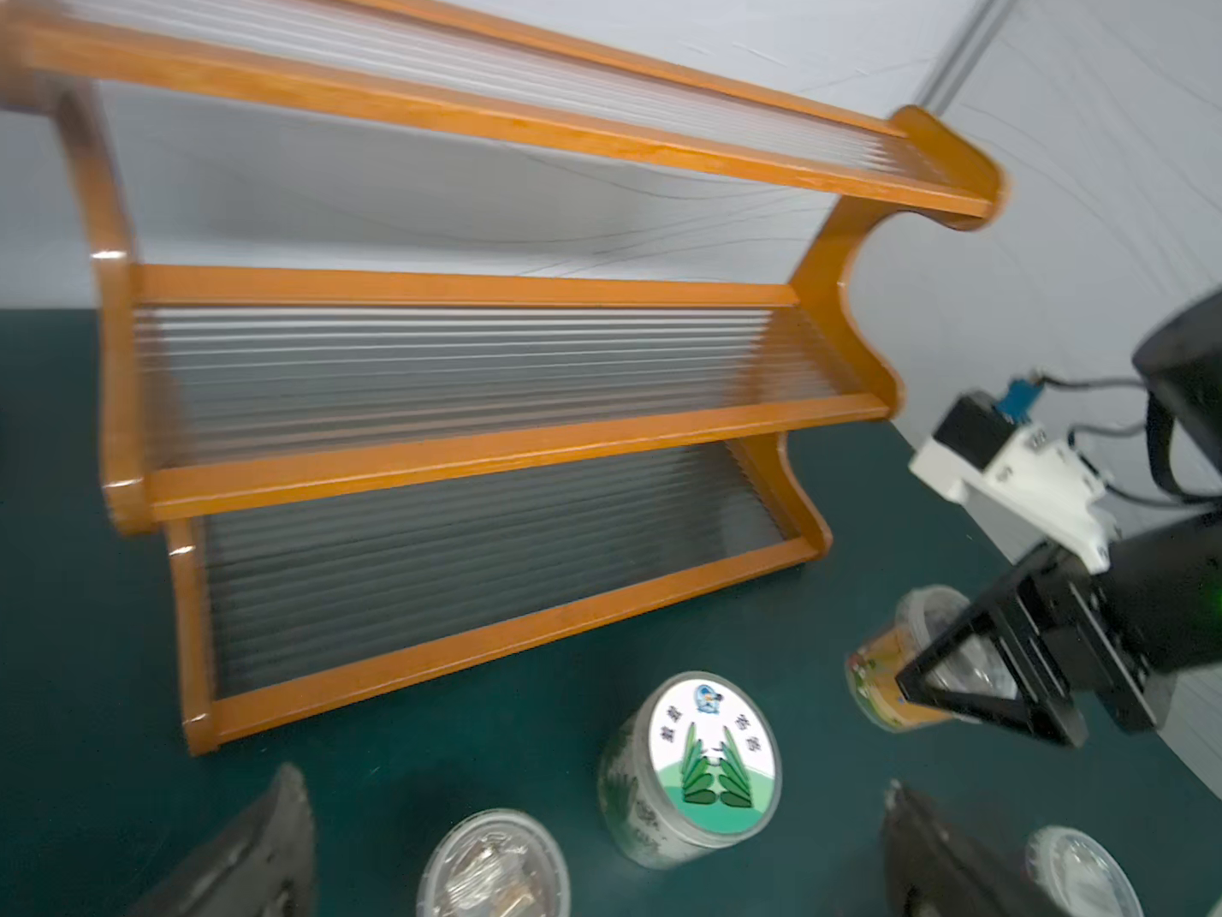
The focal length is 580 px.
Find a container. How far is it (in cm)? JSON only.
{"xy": [691, 759], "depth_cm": 30.8}
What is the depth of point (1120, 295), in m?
0.579
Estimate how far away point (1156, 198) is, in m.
0.548
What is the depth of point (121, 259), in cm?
24.0
